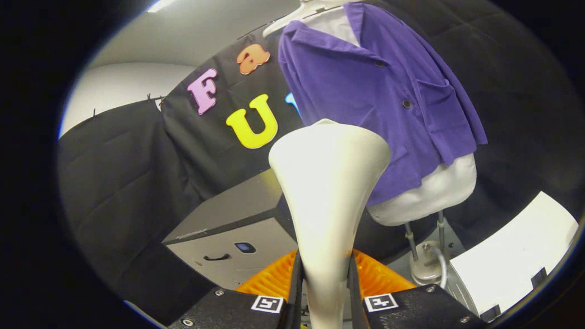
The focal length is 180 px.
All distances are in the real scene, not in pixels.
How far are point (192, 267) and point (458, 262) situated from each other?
2.714ft

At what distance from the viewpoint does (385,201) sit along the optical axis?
40.3cm

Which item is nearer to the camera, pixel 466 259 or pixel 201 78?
pixel 466 259

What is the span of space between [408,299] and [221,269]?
19.81 inches

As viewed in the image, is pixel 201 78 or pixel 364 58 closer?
pixel 364 58

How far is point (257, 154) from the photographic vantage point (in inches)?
43.40

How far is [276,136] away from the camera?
41.65 inches

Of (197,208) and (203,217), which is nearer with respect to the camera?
(203,217)

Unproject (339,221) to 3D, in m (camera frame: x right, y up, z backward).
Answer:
(0.031, -0.044, -0.116)

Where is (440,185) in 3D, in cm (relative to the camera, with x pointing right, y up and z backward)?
(36.1, -5.6, -34.4)

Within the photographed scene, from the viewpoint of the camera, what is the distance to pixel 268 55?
37.16 inches

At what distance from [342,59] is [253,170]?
2.989 feet

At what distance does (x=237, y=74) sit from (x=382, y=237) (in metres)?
1.491

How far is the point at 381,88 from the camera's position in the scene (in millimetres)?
340

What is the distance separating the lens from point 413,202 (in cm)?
37.9

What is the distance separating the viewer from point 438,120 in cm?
30.2

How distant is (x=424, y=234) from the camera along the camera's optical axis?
3.030ft

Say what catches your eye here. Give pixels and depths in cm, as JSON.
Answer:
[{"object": "purple jacket", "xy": [373, 99], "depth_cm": 35.6}]
